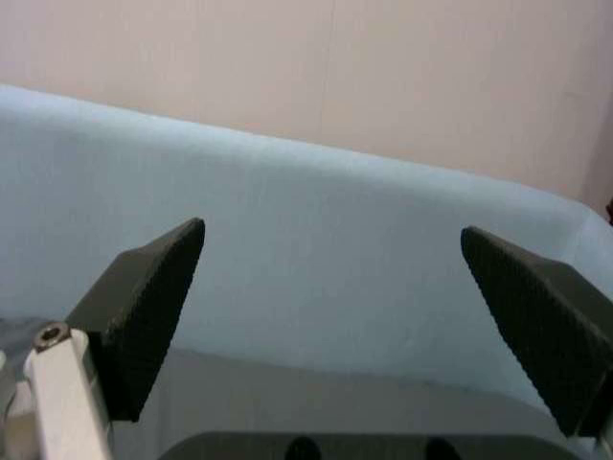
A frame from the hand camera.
**Question:** Tell which is farther away: the spot at (x=60, y=171) or the spot at (x=516, y=387).
**Answer:** the spot at (x=516, y=387)

**Question:** Is it the case that the spot at (x=318, y=122) is closer to the camera than the spot at (x=381, y=176)? True or false?
**Answer:** false

**Question:** Say how far the spot at (x=516, y=387) is from the spot at (x=60, y=171).
**Answer:** roughly 632mm

**Question:** I need the actual distance from the spot at (x=414, y=151) to the spot at (x=149, y=203), not the on-screen one.
**Answer:** roughly 392mm

**Question:** Please report the distance between the lens and the spot at (x=149, y=203).
**Answer:** roughly 374mm

**Question:** Judging from the image, how far is the spot at (x=318, y=122) from the spot at (x=306, y=276)?
**Answer:** roughly 194mm

